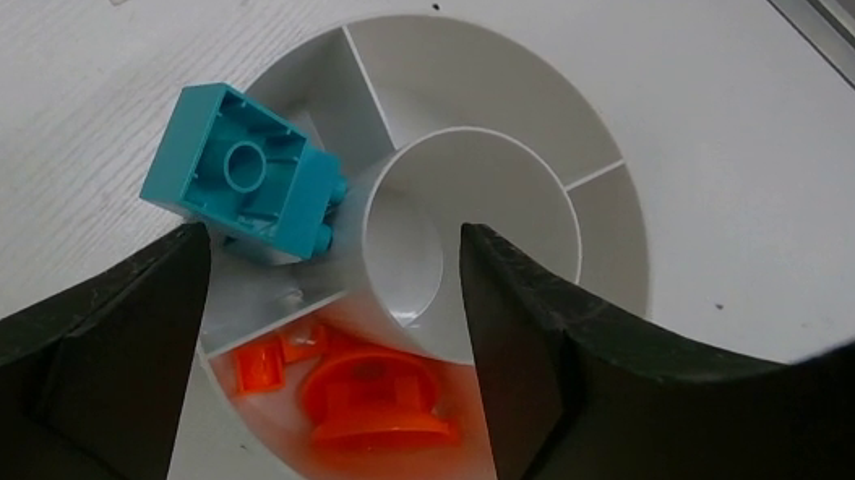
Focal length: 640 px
[request] Quick one: left or right to line the gripper up with the teal brick at (245, 172)?
[reply] Left.
[request] Hey, in this wrist-cam shot, is the white divided bowl at (481, 70) down or up from the teal brick at (245, 172)?
[reply] Up.
[request] Looking at the picture, would you say the white divided bowl at (481, 70) is left or right of the teal brick at (245, 172)?
[reply] Right.
